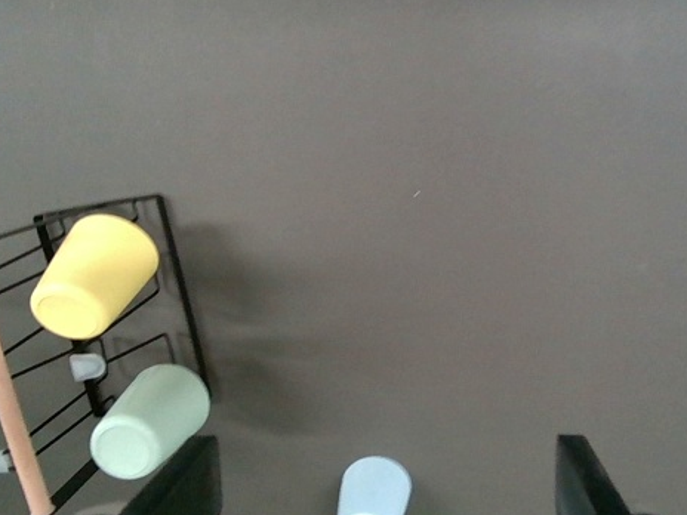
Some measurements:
Width of the yellow cup please. Reply in plain English.
Answer:
6.7 cm or so.
What would the yellow cup measure tip to tip? Reply in plain English.
Answer:
Looks like 10.6 cm.
